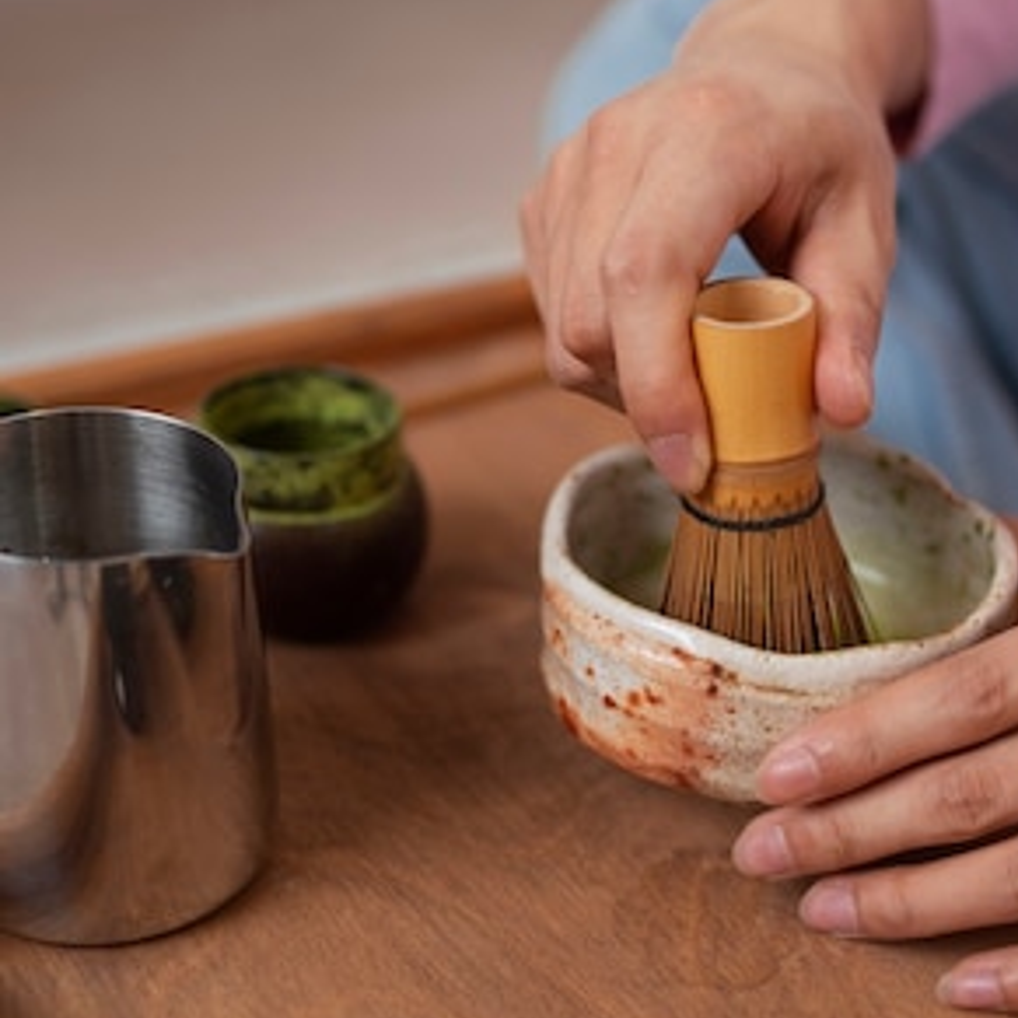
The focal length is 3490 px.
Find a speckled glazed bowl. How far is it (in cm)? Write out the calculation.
Position in the image: (739, 683)
Edge pixels: (543, 662), (1016, 550)
Span in pixels = √((1016 − 543)² + (662 − 550)²) = 486 px
Physical span ≈ 11.4 cm
Distance = focal length × physical span ÷ span in pixels = 3490 × 11.4 ÷ 486 = 81.9 cm
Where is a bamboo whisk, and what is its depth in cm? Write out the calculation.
Position in the image: (760, 484)
Edge pixels: (750, 278), (771, 648)
Span in pixels = √((771 − 750)² + (648 − 278)²) = 371 px
Physical span ≈ 8.5 cm
Distance = focal length × physical span ÷ span in pixels = 3490 × 8.5 ÷ 371 = 80.0 cm
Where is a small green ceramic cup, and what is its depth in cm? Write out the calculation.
Position in the image: (323, 495)
Edge pixels: (288, 369), (358, 631)
Span in pixels = √((358 − 288)² + (631 − 369)²) = 271 px
Physical span ≈ 7.0 cm
Distance = focal length × physical span ÷ span in pixels = 3490 × 7.0 ÷ 271 = 90.1 cm
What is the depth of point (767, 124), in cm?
84.8
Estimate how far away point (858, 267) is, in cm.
83.9
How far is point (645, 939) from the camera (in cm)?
80.6
